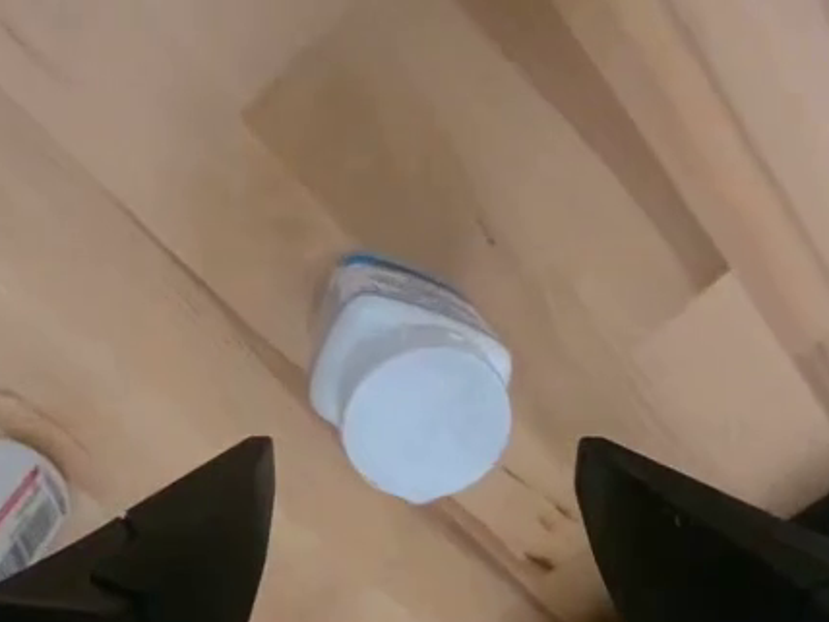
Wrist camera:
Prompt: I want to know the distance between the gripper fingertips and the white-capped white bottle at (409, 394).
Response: 29 millimeters.

